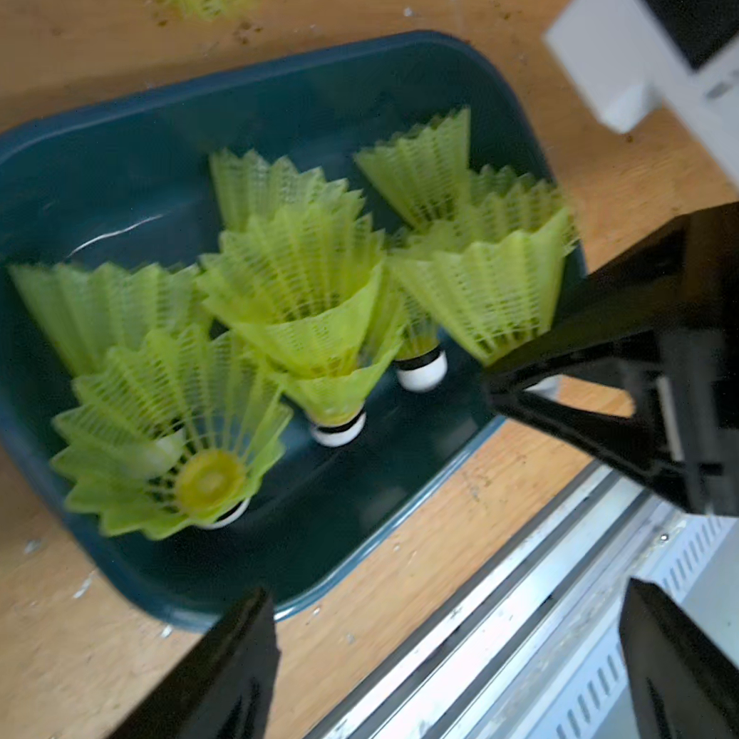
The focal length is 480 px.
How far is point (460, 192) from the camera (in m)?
0.238
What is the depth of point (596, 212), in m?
0.388
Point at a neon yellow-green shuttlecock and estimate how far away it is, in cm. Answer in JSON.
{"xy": [176, 423], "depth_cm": 17.5}
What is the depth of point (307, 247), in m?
0.195
